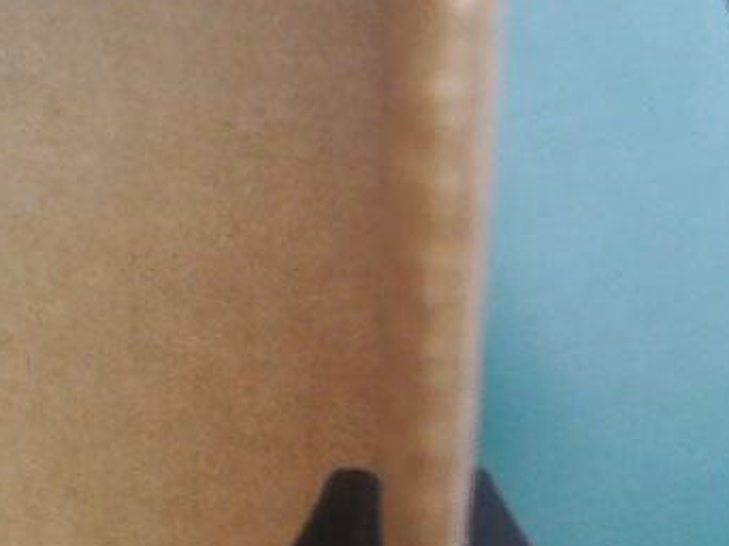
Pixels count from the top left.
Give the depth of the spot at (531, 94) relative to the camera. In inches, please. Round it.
approx. 10 in
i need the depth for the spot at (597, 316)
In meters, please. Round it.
approx. 0.27 m
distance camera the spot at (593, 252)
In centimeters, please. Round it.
approx. 27 cm
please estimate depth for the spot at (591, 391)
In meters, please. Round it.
approx. 0.27 m
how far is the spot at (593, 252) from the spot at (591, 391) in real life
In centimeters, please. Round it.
approx. 4 cm
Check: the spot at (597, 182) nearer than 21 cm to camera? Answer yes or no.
no
